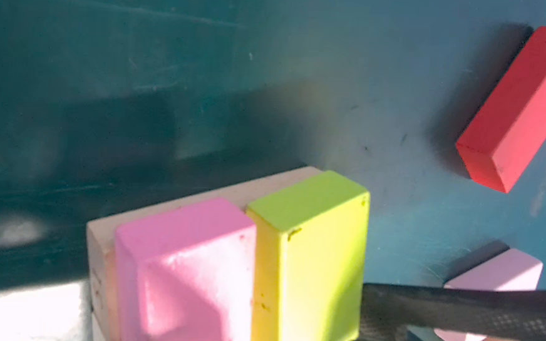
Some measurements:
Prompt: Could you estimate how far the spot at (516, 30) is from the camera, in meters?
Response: 0.195 m

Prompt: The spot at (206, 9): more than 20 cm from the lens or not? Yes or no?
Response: No

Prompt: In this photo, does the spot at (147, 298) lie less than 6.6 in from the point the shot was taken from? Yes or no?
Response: Yes

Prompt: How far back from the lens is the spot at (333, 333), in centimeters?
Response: 13.0 cm

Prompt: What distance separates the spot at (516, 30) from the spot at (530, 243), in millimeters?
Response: 137 mm

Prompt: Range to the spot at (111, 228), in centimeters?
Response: 9.9 cm

